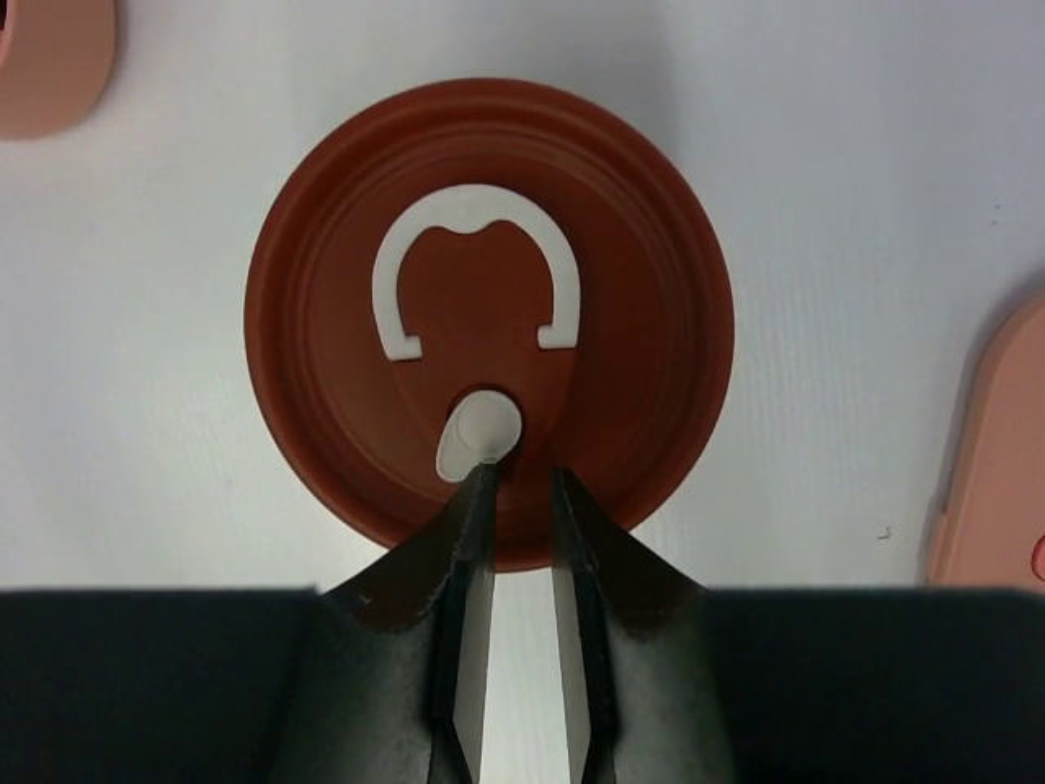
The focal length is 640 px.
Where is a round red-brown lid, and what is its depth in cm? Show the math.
Pixel: (653, 311)
Edge pixels: (249, 270), (728, 372)
Size in pixels = √((728 − 249)² + (372 − 270)²) = 490 px
True size ≈ 11.5 cm
Depth = focal length × true size ÷ size in pixels = 640 × 11.5 ÷ 490 = 15.0 cm
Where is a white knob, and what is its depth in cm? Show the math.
Pixel: (485, 422)
Edge pixels: (438, 474), (511, 400)
Size in pixels = √((511 − 438)² + (474 − 400)²) = 104 px
True size ≈ 2.6 cm
Depth = focal length × true size ÷ size in pixels = 640 × 2.6 ÷ 104 = 16.0 cm
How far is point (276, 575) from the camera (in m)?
0.241
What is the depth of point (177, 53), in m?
0.197
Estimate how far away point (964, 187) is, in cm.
18.8
